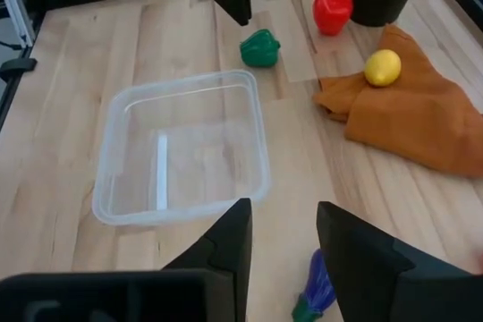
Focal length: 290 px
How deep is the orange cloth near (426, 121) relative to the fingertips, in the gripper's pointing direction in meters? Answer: 0.215 metres
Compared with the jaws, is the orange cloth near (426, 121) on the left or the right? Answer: Right
